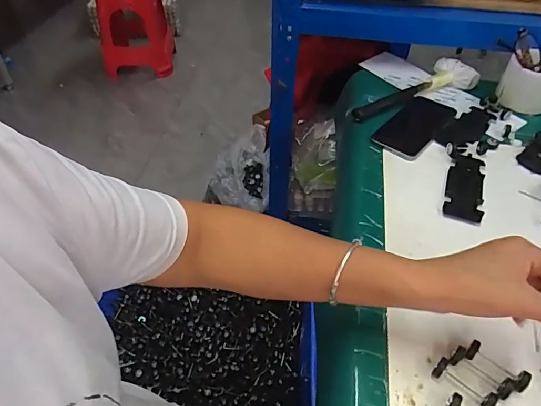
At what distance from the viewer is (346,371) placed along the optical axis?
1.294 ft

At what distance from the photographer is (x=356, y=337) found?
1.318 ft

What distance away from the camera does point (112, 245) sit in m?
0.293

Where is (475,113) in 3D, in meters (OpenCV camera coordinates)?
(0.339, -0.147, 0.667)

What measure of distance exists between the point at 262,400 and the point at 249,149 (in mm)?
817

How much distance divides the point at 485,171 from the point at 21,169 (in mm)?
555

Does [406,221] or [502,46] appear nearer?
[406,221]

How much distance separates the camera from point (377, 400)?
36.2 cm

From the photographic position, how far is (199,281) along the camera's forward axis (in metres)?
0.378

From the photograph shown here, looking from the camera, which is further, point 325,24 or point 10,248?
point 325,24

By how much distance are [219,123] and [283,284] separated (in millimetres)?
1813

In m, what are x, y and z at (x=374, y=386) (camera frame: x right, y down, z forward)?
(0.096, 0.169, 0.370)

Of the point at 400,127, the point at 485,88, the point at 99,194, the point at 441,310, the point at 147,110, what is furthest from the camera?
the point at 147,110

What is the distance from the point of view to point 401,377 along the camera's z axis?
0.375 metres

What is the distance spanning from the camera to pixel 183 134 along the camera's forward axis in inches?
78.57

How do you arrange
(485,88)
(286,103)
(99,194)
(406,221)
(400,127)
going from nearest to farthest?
(99,194) < (406,221) < (400,127) < (485,88) < (286,103)

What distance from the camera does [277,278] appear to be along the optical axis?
0.362m

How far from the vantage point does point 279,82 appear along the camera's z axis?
81.0cm

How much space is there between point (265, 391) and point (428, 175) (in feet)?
2.276

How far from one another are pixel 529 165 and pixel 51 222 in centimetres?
61.3

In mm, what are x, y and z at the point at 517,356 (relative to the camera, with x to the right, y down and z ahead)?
(239, 149, 391)

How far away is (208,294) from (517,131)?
0.833m

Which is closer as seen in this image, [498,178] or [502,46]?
[498,178]
